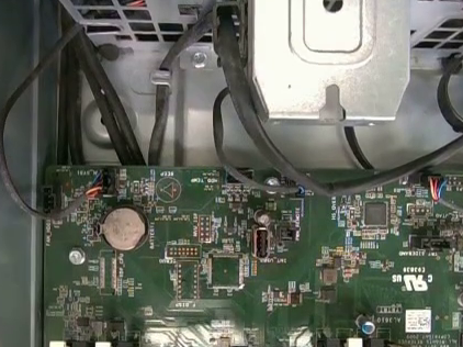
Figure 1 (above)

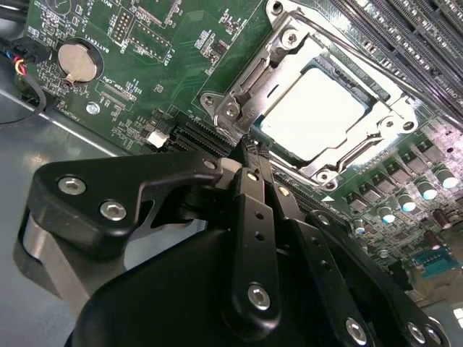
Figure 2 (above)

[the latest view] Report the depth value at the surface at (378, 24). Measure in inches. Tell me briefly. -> The depth of the surface at (378, 24) is 4.9 inches.
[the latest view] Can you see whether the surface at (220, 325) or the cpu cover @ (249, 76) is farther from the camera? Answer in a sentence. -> As for the surface at (220, 325) and the cpu cover @ (249, 76), the farther away is the cpu cover @ (249, 76).
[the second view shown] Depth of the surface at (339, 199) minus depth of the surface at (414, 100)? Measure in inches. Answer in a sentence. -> The front-to-back separation from the surface at (414, 100) back to the surface at (339, 199) is 1.9 inches.
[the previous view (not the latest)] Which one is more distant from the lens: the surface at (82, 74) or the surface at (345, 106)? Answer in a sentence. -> Depth comparison of the surface at (82, 74) and the surface at (345, 106): the farther is the surface at (82, 74).
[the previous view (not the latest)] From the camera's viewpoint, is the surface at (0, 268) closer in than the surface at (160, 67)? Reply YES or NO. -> YES
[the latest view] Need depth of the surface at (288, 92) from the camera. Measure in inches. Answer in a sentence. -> The distance from the camera to the surface at (288, 92) is 5.6 inches.
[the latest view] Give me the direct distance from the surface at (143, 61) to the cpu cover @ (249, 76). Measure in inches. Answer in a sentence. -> The Euclidean distance from the surface at (143, 61) to the cpu cover @ (249, 76) measures 2.2 inches.
